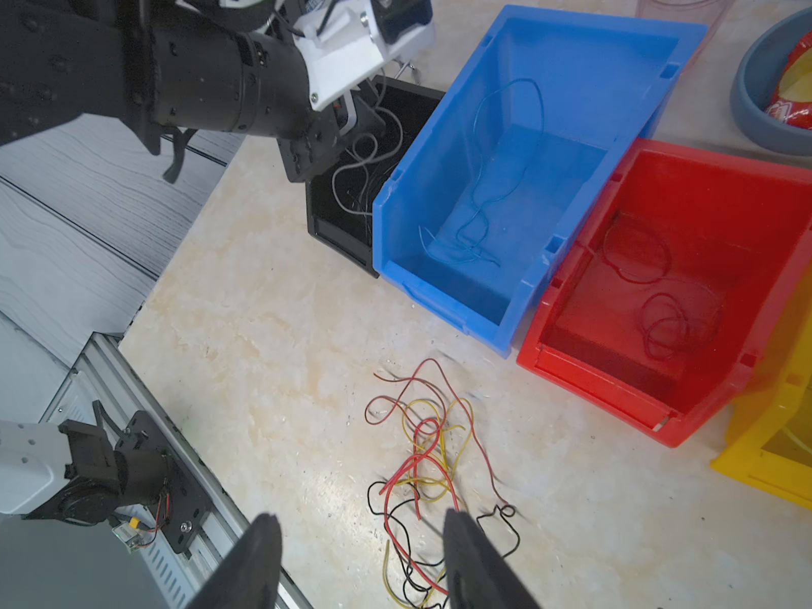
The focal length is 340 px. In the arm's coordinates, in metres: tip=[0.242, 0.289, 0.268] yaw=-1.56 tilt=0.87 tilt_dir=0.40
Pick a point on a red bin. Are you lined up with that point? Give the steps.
Red bin: at (595, 379)
Spot straight below the gripper: (477, 469)
Gap right in the picture: about 0.099 m
Gap up in the picture: about 0.065 m
Picture right, in the arm's axes = (cos(yaw), sin(yaw)) = (cos(-1.56), sin(-1.56)) = (0.011, -1.000)
Picture up, in the arm's axes = (-sin(yaw), cos(yaw)) = (1.000, 0.011)
Move = gap right * picture right + gap up * picture up = 0.099 * (0.011, -1.000) + 0.065 * (1.000, 0.011) = (0.066, -0.098) m
New position = tip + move = (0.242, 0.289) + (0.066, -0.098) = (0.308, 0.191) m
Length of the move = sqrt(0.066^2 + (-0.098)^2) = 0.118 m
Lined up (within 0.02 m)? 0.118 >= 0.02, so no
